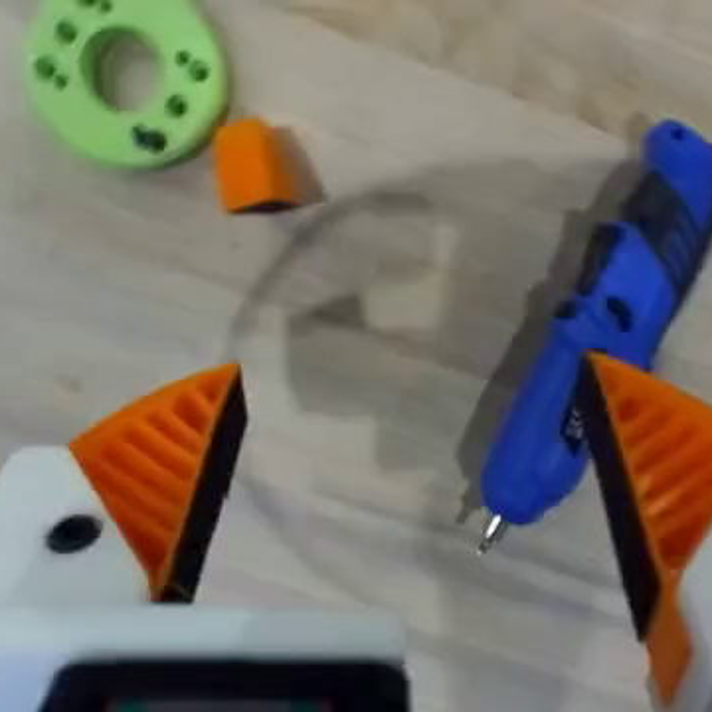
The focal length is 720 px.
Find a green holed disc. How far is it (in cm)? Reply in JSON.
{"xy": [141, 137], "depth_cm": 33.5}
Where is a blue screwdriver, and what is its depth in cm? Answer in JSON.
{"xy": [647, 250], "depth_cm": 33.3}
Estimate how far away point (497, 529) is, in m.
0.36
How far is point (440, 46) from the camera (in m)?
0.35
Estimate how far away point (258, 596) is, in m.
0.40
